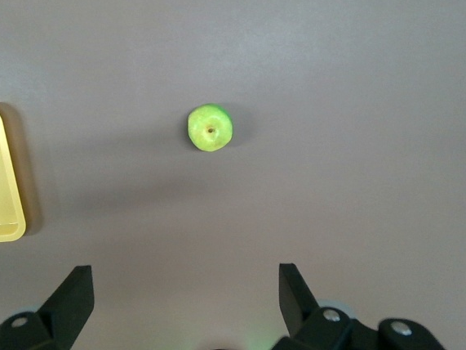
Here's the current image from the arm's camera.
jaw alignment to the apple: Right by 0.7 inches, then up by 2.9 inches
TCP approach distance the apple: 13.9 inches
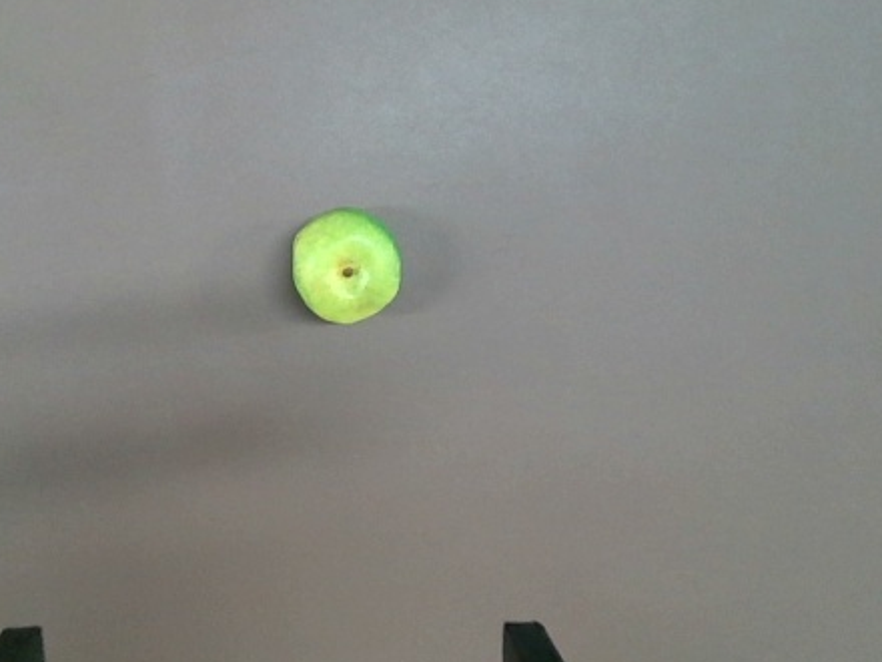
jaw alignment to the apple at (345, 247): Right by 1.1 inches, then up by 3.5 inches
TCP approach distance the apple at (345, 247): 14.3 inches
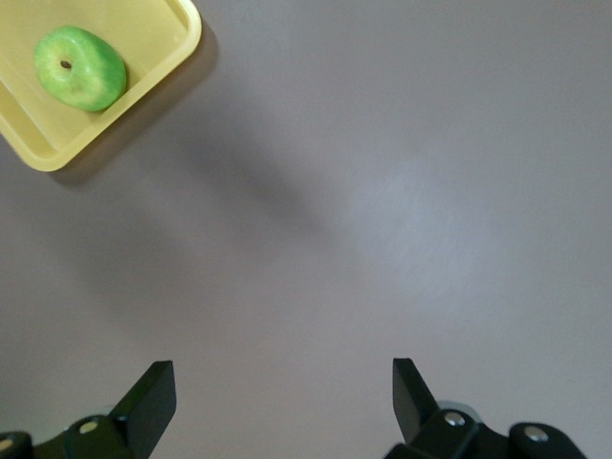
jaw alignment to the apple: Left by 8.4 inches, then up by 7.8 inches
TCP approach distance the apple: 8.8 inches
